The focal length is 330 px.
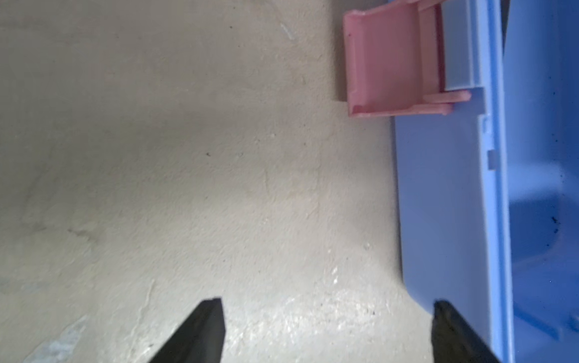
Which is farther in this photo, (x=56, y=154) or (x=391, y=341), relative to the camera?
(x=391, y=341)

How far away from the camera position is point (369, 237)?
0.612 ft

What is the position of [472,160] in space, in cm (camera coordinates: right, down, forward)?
(6.8, -0.8, 11.7)

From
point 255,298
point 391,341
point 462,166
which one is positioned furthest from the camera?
point 391,341

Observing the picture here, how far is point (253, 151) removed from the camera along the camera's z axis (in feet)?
0.53

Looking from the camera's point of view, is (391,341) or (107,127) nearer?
(107,127)

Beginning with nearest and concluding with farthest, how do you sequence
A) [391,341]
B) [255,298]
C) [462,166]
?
[462,166] < [255,298] < [391,341]

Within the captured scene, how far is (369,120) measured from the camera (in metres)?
0.18

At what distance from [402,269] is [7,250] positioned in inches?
7.06

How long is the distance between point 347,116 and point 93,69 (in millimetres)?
115

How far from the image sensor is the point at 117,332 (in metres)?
0.16

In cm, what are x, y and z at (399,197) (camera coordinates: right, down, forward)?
(6.1, 0.8, 18.1)

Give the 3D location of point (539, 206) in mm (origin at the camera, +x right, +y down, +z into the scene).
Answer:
(174, 16, 218)

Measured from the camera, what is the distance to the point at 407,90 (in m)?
0.14

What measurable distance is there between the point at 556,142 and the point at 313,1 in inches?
7.68

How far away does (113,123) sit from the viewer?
0.478 feet

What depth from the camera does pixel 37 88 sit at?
0.14m

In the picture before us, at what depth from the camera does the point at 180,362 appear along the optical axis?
3.15 inches

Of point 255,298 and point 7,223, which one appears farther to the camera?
point 255,298

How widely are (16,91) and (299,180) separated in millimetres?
118

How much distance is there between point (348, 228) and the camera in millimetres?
182

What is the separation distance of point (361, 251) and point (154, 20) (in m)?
0.15
